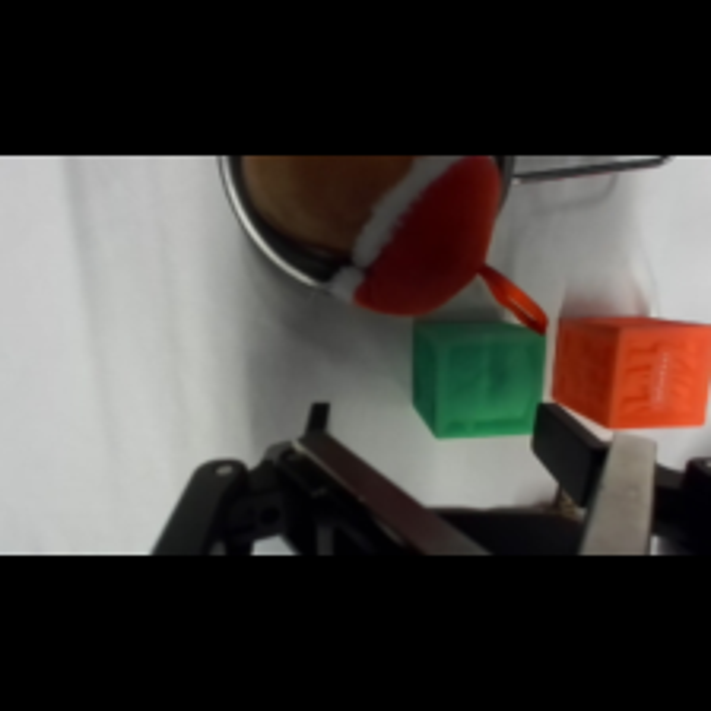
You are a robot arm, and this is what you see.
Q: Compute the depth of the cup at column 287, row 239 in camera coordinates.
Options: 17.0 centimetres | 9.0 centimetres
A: 17.0 centimetres
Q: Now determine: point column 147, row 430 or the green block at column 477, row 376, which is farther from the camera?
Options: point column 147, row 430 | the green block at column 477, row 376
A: point column 147, row 430
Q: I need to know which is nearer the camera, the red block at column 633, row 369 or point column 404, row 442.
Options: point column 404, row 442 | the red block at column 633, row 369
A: the red block at column 633, row 369
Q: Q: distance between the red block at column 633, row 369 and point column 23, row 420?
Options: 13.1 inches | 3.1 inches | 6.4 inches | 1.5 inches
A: 13.1 inches
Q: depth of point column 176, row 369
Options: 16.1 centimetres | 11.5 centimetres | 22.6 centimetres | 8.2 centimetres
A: 22.6 centimetres
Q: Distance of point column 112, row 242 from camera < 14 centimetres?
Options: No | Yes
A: No
